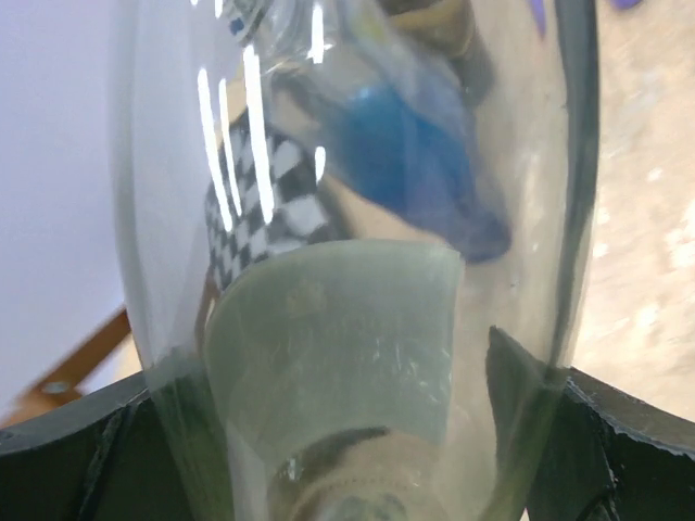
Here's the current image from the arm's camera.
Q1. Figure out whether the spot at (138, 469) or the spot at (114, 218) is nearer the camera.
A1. The spot at (138, 469)

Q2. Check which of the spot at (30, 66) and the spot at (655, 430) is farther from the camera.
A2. The spot at (30, 66)

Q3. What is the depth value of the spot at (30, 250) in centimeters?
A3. 61.2 cm

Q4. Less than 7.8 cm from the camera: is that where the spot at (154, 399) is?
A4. Nope

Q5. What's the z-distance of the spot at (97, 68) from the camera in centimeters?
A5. 67.0 cm

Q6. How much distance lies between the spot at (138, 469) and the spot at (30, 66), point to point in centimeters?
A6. 68.4 cm

